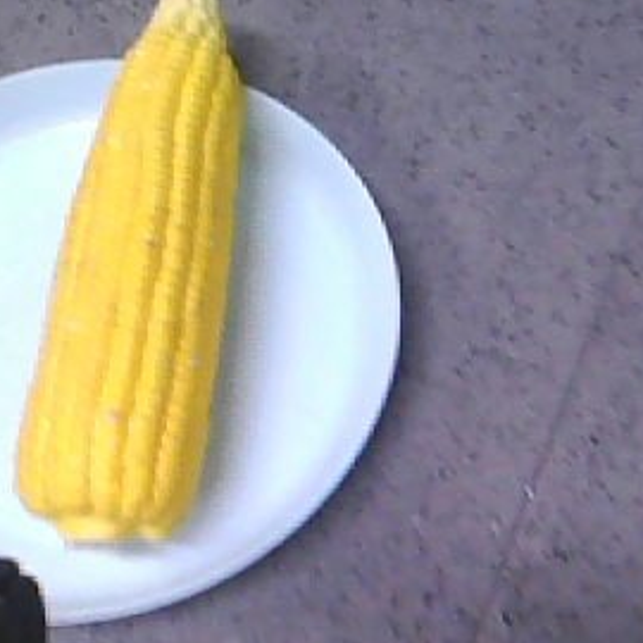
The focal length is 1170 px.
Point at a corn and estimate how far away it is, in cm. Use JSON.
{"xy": [120, 398], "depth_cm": 30.2}
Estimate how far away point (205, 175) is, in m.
0.336
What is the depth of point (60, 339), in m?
0.312
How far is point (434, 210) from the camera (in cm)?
38.3
